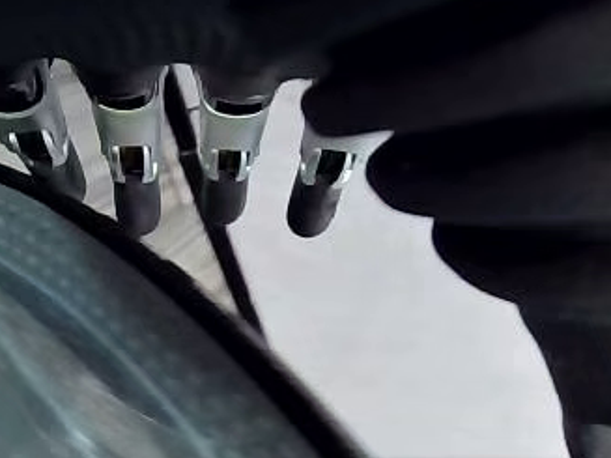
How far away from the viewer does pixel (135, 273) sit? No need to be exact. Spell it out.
nine centimetres
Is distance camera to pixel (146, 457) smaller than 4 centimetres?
no
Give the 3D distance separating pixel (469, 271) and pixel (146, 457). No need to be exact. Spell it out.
six centimetres
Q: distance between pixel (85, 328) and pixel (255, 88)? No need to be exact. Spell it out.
five centimetres
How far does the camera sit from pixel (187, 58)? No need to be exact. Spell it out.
eight centimetres
